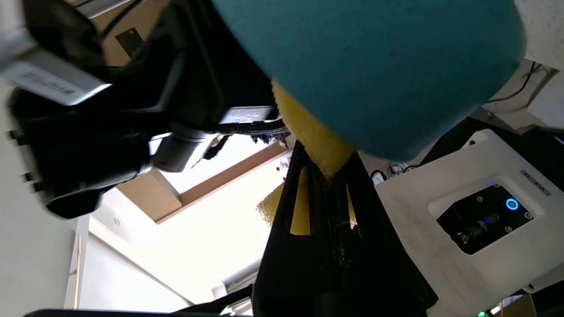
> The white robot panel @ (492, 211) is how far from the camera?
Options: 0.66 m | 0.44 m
0.44 m
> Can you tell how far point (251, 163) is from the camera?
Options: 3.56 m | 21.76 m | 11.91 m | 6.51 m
3.56 m
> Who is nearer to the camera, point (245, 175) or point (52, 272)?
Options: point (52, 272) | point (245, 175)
point (52, 272)
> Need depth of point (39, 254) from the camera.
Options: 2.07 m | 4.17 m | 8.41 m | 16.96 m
2.07 m
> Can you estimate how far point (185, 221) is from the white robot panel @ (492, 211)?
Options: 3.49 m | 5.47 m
3.49 m
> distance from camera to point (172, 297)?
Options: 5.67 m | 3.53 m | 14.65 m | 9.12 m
3.53 m
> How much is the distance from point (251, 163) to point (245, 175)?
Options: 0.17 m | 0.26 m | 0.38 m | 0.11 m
0.17 m
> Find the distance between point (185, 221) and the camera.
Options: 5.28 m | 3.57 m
3.57 m
